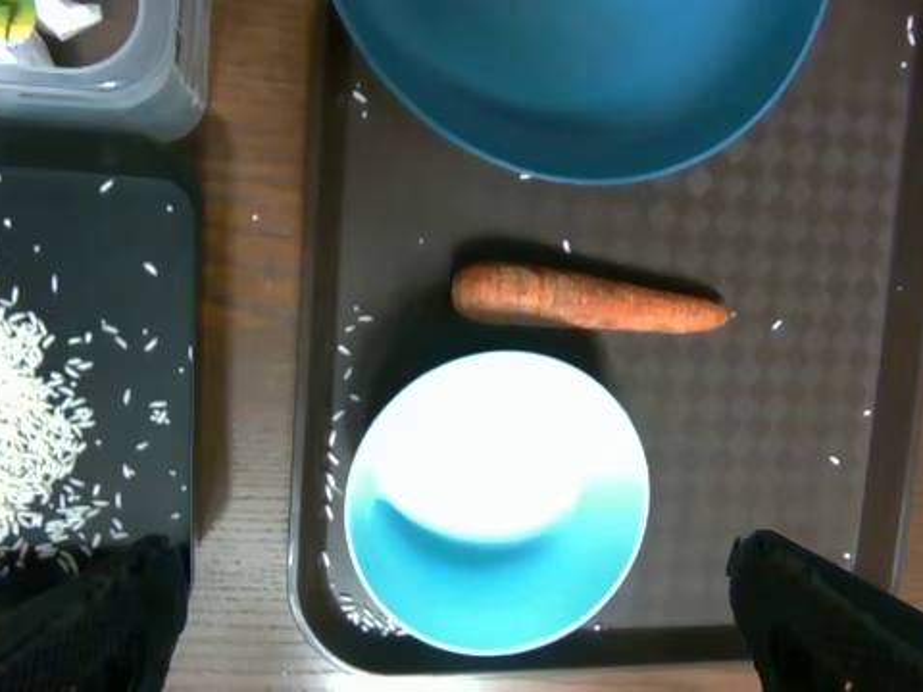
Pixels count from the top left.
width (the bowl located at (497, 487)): 5 in
